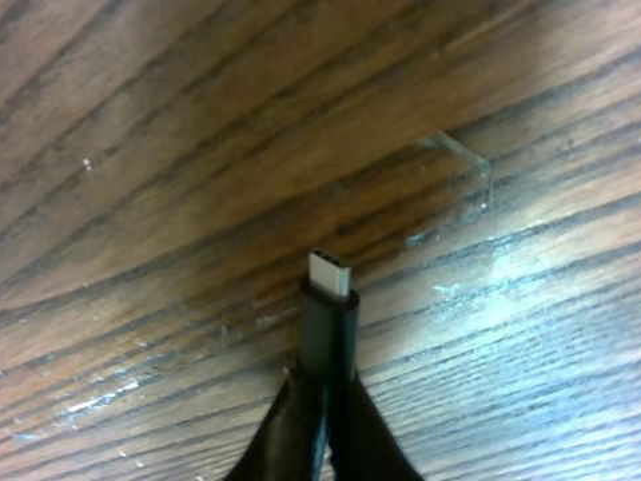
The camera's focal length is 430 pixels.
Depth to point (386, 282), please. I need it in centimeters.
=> 8.3 centimeters.
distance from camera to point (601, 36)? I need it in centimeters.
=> 6.0 centimeters.
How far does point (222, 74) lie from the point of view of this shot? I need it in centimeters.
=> 6.7 centimeters.
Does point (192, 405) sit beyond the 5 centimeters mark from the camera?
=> Yes.
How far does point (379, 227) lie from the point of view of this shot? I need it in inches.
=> 3.1 inches.
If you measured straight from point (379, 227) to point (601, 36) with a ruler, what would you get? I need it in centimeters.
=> 4.4 centimeters.
